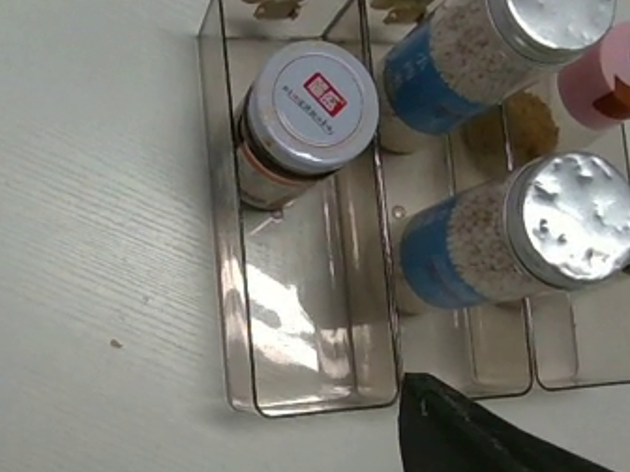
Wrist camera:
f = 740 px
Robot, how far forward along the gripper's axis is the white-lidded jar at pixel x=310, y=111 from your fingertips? 204 mm from the fingertips.
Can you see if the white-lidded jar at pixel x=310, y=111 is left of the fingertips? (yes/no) No.
